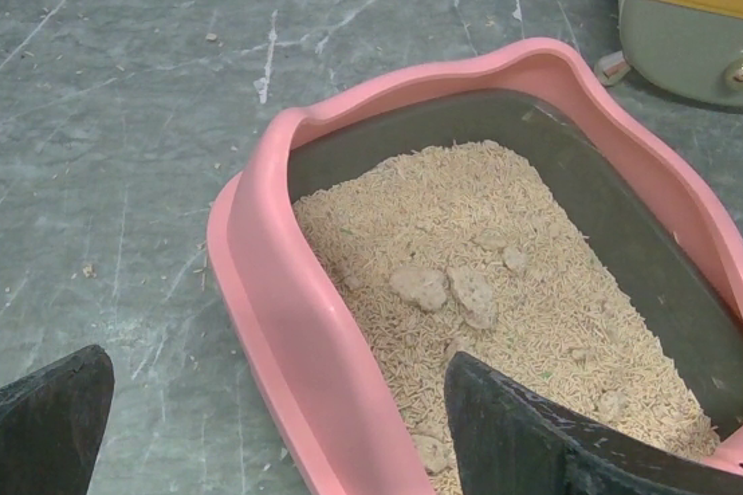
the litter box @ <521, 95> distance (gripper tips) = 12.9 in
